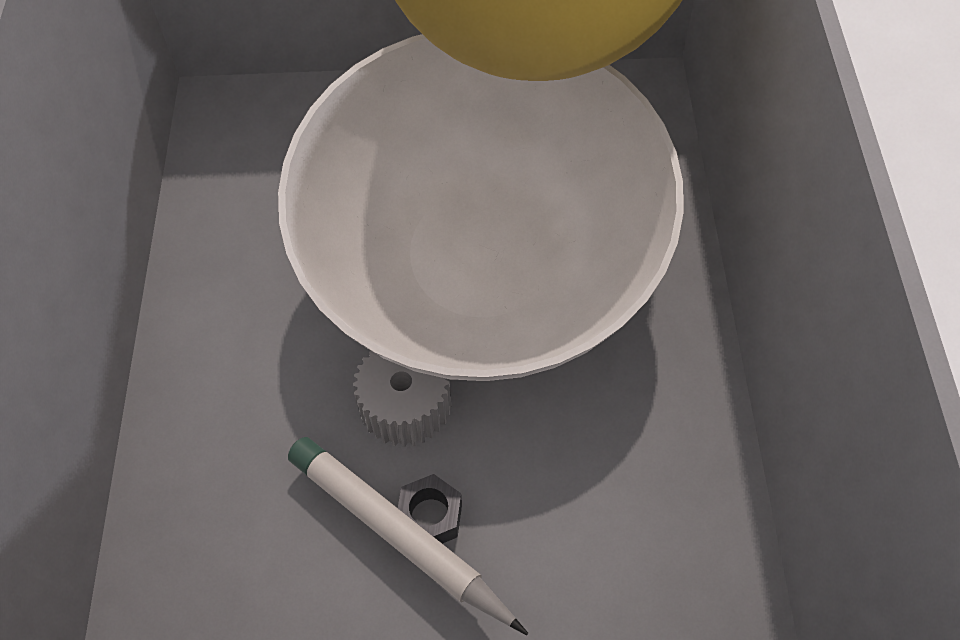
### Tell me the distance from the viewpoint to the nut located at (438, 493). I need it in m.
About 0.421 metres.

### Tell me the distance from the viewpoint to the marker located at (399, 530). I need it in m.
About 0.396 metres.

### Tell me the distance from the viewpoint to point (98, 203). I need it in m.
About 0.435 metres.

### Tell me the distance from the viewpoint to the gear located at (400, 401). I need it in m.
About 0.429 metres.

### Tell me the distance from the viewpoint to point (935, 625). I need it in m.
About 0.273 metres.

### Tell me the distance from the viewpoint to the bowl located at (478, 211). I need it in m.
About 0.481 metres.

